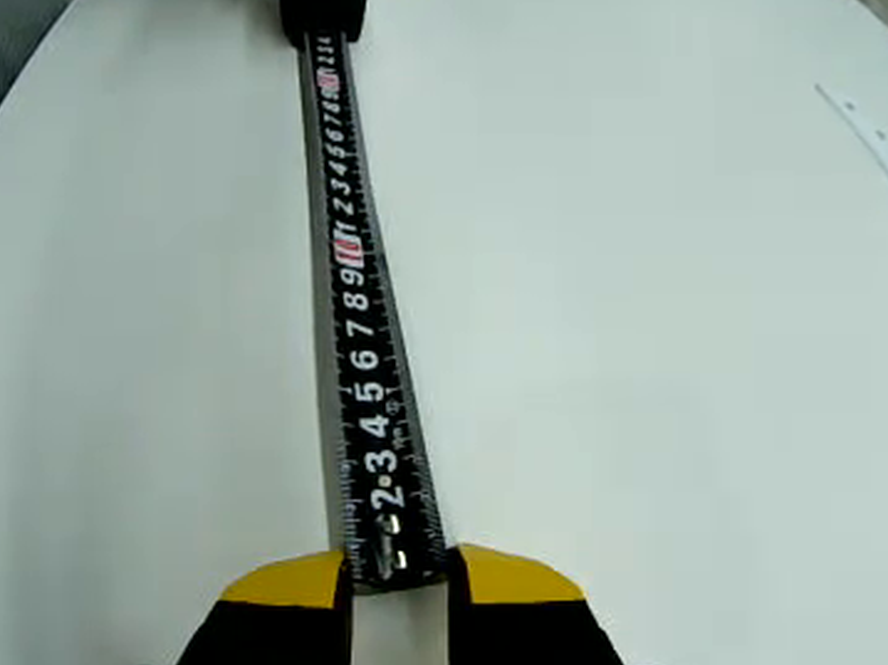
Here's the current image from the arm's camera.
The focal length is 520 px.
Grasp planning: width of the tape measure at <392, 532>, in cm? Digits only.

2.4

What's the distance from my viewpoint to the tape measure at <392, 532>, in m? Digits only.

0.112

